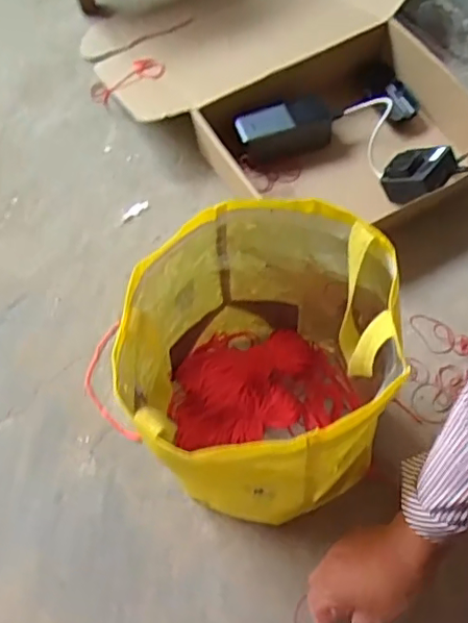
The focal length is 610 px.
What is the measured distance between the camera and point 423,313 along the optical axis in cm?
74.6

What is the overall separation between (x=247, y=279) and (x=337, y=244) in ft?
0.407

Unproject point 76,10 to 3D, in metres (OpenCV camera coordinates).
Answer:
(-0.268, -0.512, 1.101)

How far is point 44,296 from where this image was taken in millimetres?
799

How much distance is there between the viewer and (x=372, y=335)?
0.502m

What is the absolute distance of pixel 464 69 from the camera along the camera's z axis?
0.883 m

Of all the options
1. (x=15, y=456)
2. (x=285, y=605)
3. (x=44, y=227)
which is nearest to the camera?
(x=285, y=605)

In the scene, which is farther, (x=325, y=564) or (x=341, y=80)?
(x=341, y=80)

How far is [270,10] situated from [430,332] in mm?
587

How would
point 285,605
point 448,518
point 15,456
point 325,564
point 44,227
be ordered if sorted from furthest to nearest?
1. point 44,227
2. point 15,456
3. point 285,605
4. point 325,564
5. point 448,518

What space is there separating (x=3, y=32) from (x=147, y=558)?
37.15 inches

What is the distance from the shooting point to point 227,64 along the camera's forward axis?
939 millimetres

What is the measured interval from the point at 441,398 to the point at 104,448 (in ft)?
1.294

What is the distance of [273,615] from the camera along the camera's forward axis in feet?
1.972

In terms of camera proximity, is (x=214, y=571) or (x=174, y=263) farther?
(x=214, y=571)

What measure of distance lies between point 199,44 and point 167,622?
78.6 centimetres

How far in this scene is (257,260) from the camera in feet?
2.032

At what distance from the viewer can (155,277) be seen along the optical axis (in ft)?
1.810

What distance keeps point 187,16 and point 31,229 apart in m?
0.425

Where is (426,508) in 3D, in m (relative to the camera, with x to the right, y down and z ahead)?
(0.148, 0.152, 0.458)

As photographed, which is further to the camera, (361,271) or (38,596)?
(38,596)

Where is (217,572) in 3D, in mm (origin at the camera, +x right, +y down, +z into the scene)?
(-18, 274, 629)

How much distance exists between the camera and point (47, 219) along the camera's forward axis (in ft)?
2.755
